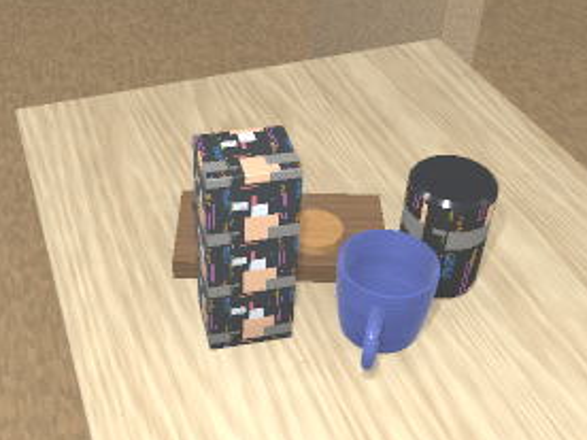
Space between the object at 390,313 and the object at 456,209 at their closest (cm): 0.8
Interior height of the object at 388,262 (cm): 6.6
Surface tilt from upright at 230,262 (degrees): 0
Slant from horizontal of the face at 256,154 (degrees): 0
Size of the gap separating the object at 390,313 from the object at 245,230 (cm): 3.7
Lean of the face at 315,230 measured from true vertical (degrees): 90
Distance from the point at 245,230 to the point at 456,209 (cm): 17.8
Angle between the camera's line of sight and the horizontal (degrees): 40
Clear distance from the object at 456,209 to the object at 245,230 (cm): 11.1
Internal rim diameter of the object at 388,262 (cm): 7.6
